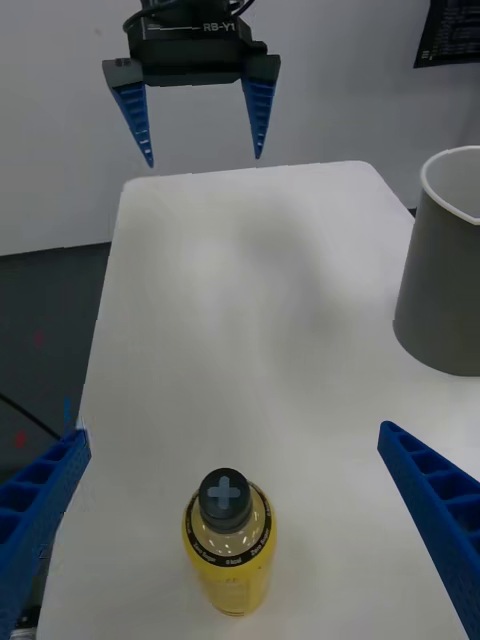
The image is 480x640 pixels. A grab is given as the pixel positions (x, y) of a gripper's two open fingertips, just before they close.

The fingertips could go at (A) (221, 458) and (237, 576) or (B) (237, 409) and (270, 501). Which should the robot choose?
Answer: A

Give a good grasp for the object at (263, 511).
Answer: [[166, 535], [286, 510]]

